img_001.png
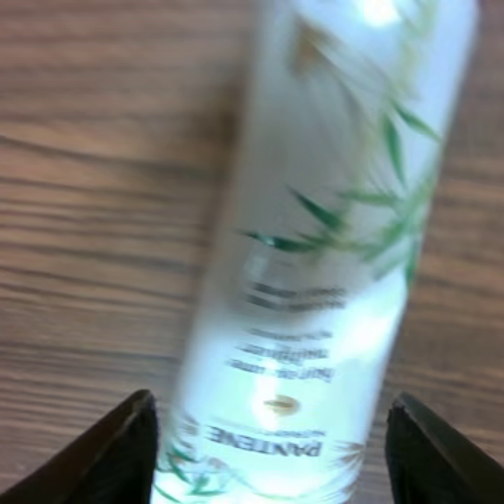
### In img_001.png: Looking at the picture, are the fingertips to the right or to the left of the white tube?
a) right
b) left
b)

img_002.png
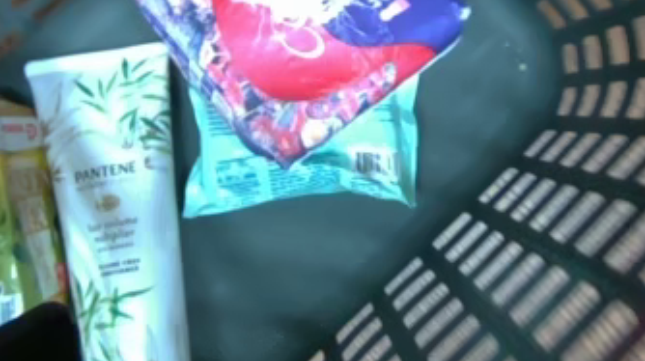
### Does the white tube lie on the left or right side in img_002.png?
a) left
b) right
a)

